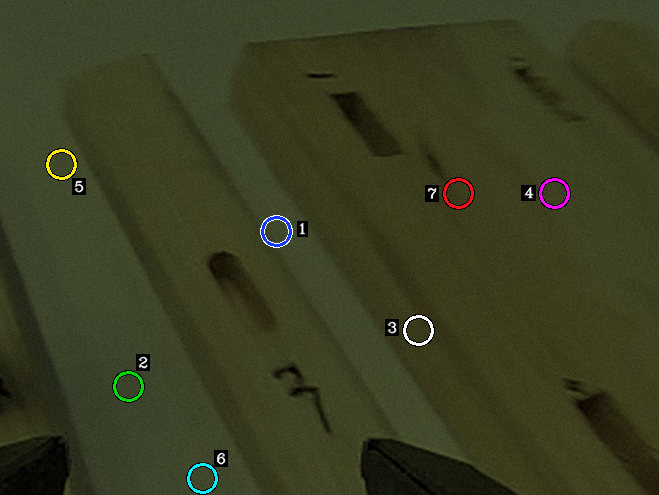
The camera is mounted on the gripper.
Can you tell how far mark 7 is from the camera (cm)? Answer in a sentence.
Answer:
In this image, the depth of mark 7 is roughly 24.5 cm.
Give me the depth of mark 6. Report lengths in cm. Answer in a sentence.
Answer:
The camera sees mark 6 at a depth of 17.1 cm.
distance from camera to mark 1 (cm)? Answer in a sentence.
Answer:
From where the picture was taken, mark 1 is about 24.4 cm away.
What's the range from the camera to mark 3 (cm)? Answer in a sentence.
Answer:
The estimated depth of mark 3 from the camera is 21.2 cm.
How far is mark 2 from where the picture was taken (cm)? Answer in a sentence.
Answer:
The depth of mark 2 is 18.4 cm.
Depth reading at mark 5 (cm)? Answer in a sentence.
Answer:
Relative to the camera, mark 5 sits at a depth of 23.7 cm.
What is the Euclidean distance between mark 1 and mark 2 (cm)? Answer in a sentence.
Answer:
The 3D distance between mark 1 and mark 2 comes to 8.3 cm.
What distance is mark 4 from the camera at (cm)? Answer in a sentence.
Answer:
From the lens, mark 4 is about 26.0 cm away.
